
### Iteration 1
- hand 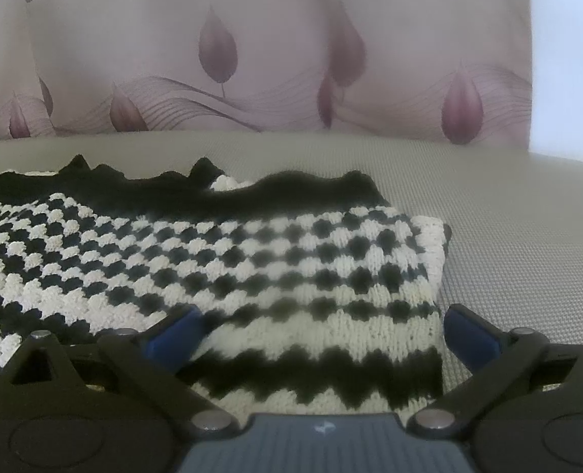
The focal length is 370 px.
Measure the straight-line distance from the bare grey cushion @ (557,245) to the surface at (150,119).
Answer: 47.9 cm
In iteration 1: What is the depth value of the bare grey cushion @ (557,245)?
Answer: 23.4 cm
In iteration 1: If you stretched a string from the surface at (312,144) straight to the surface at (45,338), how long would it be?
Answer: 36.0 cm

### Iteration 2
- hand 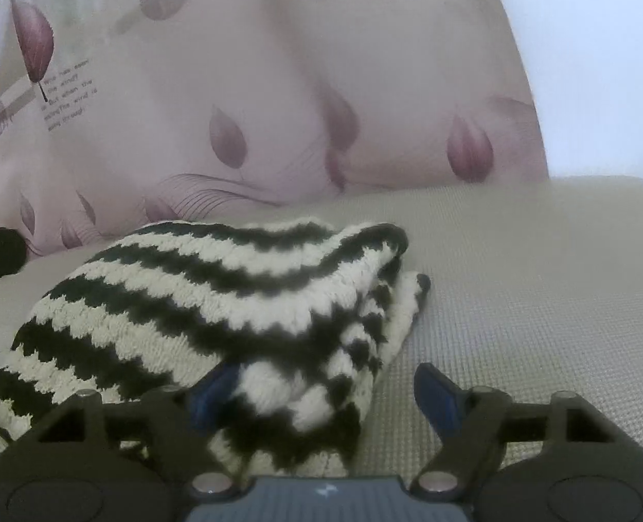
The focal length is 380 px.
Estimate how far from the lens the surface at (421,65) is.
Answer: 36.6 cm
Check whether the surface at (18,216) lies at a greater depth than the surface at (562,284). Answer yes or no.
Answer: Yes
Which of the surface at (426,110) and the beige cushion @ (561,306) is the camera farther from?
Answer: The surface at (426,110)
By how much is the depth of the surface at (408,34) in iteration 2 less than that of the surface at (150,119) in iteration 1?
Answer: 11.5 cm
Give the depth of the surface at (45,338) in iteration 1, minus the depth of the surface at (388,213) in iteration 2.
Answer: -30.9 cm
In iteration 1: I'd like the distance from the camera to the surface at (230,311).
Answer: 15.2 cm
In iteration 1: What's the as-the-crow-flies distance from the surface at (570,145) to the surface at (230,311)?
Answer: 49.5 cm
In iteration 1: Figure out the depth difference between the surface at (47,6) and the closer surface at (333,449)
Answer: 29.5 cm
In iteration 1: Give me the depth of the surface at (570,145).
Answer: 40.2 cm
